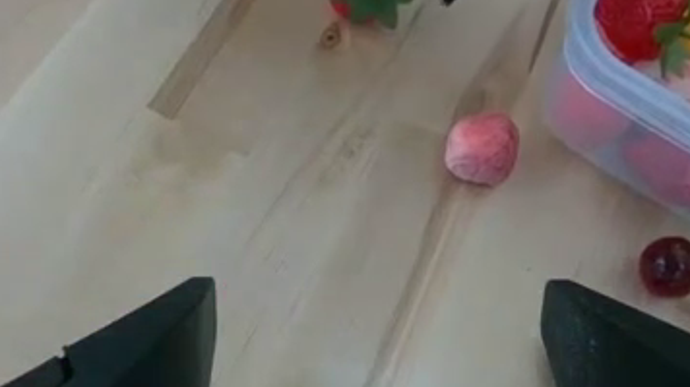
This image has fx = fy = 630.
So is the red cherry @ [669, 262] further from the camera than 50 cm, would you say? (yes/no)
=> no
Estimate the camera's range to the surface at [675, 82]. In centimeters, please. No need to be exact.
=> 25 cm
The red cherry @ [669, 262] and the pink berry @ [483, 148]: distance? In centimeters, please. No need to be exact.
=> 8 cm
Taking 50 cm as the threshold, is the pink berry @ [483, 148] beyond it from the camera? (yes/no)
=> no
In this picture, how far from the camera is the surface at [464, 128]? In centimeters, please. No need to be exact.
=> 24 cm
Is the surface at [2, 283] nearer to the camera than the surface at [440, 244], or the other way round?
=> the surface at [2, 283]
